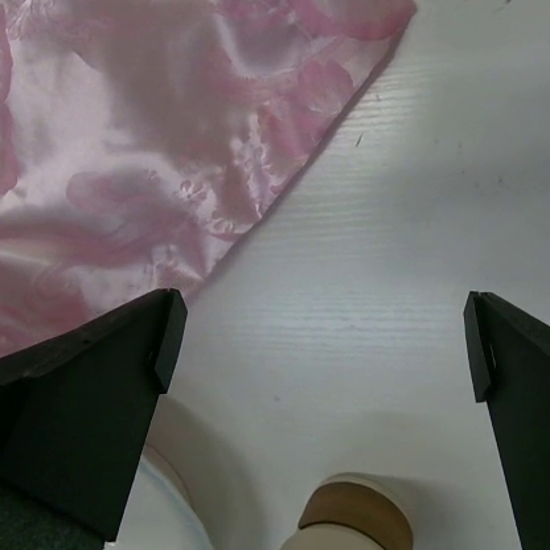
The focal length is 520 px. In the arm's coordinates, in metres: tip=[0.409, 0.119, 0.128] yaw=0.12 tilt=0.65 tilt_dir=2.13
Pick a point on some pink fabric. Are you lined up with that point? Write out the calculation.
Pink fabric: at (126, 83)
Going straight down, the gripper lands at: (401, 215)
Gap right in the picture ≈ -0.144 m
Gap up in the picture ≈ 0.060 m
Picture right, in the arm's axes = (cos(yaw), sin(yaw)) = (cos(0.12), sin(0.12)) = (0.993, 0.120)
Picture up, in the arm's axes = (-sin(yaw), cos(yaw)) = (-0.120, 0.993)
Move = gap right × picture right + gap up × picture up = -0.144 × (0.993, 0.120) + 0.060 × (-0.120, 0.993) = (-0.150, 0.042) m
Target = tip + move = (0.409, 0.119) + (-0.150, 0.042) = (0.259, 0.161) m
Distance to move = √((-0.150)² + 0.042²) = 0.156 m
Lined up (within 0.02 m)? 0.156 ≥ 0.02, so no
